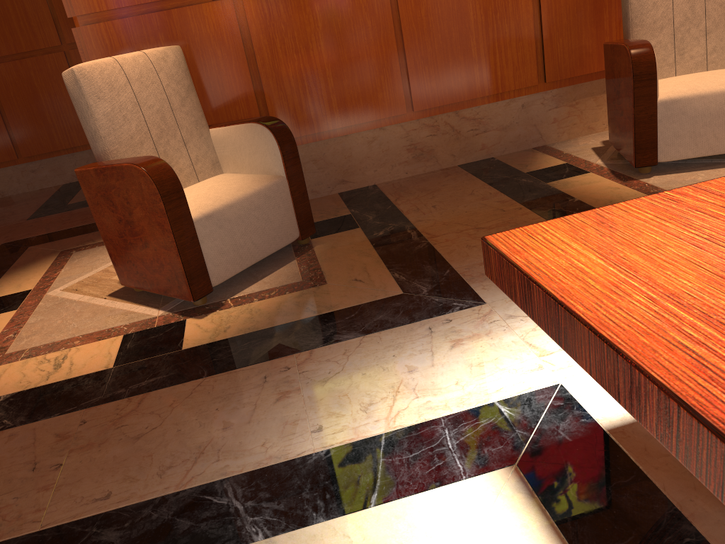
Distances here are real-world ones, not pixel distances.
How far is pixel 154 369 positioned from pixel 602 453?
4.60ft

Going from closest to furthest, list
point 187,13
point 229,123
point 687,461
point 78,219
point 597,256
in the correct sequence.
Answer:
point 687,461
point 597,256
point 229,123
point 187,13
point 78,219

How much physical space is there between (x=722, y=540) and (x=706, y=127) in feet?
7.26

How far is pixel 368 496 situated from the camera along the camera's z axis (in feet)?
4.50

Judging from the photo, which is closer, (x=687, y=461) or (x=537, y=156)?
(x=687, y=461)

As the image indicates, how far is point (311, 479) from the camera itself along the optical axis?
1.46 m

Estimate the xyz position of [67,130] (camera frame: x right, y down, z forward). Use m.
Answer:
(-2.46, -0.97, 5.23)

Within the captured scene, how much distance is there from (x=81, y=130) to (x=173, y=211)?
348 centimetres

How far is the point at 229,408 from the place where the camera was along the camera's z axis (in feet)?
5.86

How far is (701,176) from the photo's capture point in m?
2.83

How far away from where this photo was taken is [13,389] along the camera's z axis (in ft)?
6.96

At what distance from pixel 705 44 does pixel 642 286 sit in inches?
106

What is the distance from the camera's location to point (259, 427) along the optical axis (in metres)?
1.68

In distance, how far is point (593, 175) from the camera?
3107mm

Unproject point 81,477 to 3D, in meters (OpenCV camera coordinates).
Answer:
(-0.73, 0.59, 1.62)

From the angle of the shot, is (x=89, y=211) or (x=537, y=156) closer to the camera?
(x=537, y=156)

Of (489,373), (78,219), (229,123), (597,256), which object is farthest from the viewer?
(78,219)

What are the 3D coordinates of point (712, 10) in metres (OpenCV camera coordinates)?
(1.69, -1.14, 3.03)

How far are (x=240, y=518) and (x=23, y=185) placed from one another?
488 cm

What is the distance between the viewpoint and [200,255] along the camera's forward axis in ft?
7.94

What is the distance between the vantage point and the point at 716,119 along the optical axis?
2.82m

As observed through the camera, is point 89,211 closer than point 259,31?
No

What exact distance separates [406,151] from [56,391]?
2.26 meters
